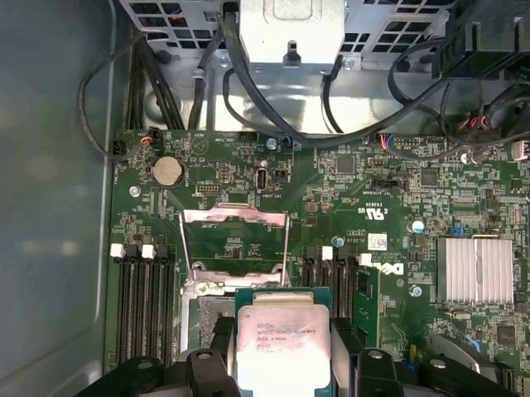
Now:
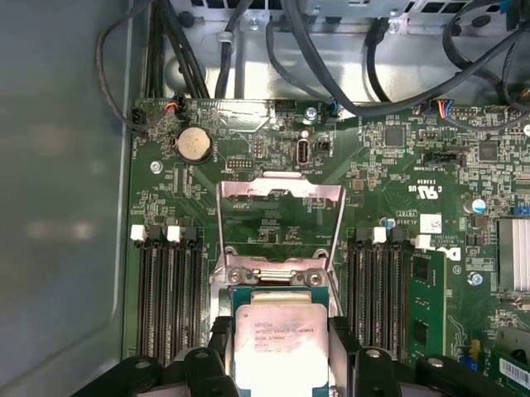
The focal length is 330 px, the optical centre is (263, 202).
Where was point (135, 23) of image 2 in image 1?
[117, 63]
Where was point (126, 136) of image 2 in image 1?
[108, 164]
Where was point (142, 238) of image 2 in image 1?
[120, 255]
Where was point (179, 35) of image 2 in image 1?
[156, 73]
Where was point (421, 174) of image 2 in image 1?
[369, 197]
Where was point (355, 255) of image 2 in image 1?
[309, 270]
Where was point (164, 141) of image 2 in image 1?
[142, 167]
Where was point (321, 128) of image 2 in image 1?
[281, 157]
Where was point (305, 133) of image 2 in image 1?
[265, 162]
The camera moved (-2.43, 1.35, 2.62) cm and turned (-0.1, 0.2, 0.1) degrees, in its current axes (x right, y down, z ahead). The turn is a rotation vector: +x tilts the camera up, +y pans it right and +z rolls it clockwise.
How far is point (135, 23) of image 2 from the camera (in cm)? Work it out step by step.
Match in image 1: (117, 63)
Lens distortion: small
Corrected for the turn = (117, 63) rotated by (0.1, -0.2, -0.1) degrees = (115, 62)
Shift in y = 62 − 23 = 39 px
Pixels from centre = 62 − 202 = -140 px
Depth = (focal length × move down − pixels from centre × move ahead) / shift = (330 × 1.35 − (-140) × 2.62) / 39 = (445.5 − (-366.8)) / 39 = 812.3 / 39 = 20.8 cm
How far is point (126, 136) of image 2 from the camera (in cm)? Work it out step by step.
Match in image 1: (108, 164)
Lens distortion: small
Corrected for the turn = (108, 164) rotated by (0.1, -0.2, -0.1) degrees = (106, 164)
Shift in y = 164 − 136 = 28 px
Pixels from centre = 164 − 202 = -38 px
Depth = (focal length × move down − pixels from centre × move ahead) / shift = (330 × 1.35 − (-38) × 2.62) / 28 = (445.5 − (-99.56)) / 28 = 545.06 / 28 = 19.5 cm
